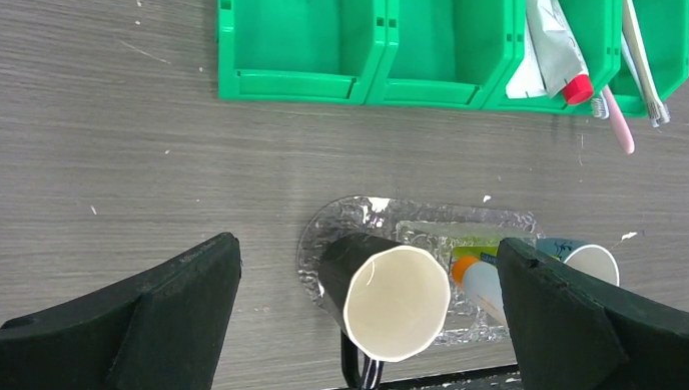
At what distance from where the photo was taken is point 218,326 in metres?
0.133

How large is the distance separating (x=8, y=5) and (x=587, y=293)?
0.403 m

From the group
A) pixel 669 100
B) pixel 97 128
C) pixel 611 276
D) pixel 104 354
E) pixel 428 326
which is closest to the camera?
pixel 104 354

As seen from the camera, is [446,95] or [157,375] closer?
[157,375]

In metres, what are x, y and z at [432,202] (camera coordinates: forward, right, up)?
(0.440, 0.090, -0.007)

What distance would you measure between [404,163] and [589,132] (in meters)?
0.253

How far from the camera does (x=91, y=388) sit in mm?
75

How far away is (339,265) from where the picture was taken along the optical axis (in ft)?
1.082

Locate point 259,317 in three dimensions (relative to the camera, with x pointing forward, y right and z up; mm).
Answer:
(393, -75, -109)

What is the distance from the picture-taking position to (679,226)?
569 mm

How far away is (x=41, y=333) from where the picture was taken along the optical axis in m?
0.068

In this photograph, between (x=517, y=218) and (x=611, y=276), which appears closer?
(x=611, y=276)

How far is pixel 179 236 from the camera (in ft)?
1.204

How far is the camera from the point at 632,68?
469 millimetres

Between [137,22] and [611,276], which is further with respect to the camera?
[611,276]

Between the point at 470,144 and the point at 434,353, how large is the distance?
0.735 ft

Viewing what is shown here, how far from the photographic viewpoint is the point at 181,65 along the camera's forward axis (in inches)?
14.12

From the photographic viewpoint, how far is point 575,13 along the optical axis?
1.407 feet

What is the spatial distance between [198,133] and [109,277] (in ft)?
0.437

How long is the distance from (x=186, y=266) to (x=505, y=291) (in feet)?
0.317

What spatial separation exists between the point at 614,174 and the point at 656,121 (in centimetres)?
8.6

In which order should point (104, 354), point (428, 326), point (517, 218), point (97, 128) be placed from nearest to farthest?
point (104, 354) → point (428, 326) → point (97, 128) → point (517, 218)

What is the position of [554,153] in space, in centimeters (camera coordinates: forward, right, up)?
(48.8, 24.5, 4.8)
